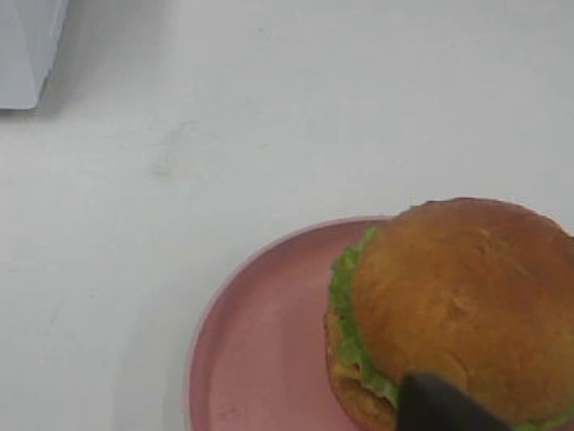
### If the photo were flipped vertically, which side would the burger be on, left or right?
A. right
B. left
A

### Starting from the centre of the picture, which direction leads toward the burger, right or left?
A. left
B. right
B

